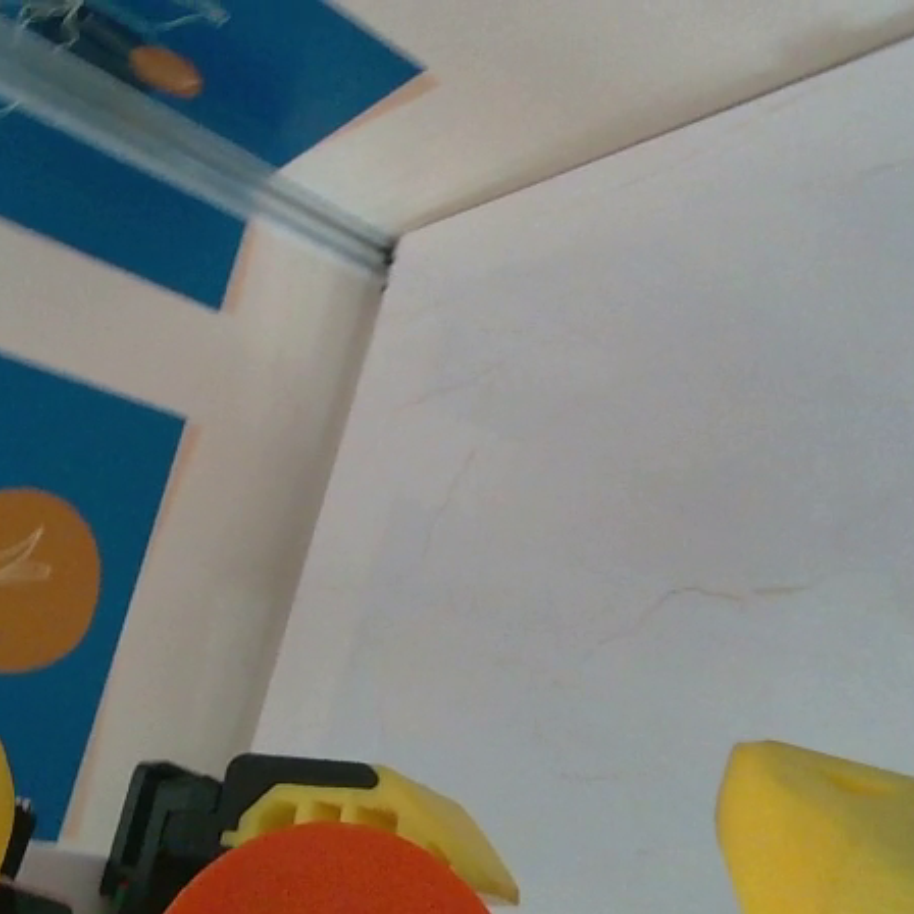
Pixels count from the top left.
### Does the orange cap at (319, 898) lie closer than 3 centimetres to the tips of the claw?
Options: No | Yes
Yes

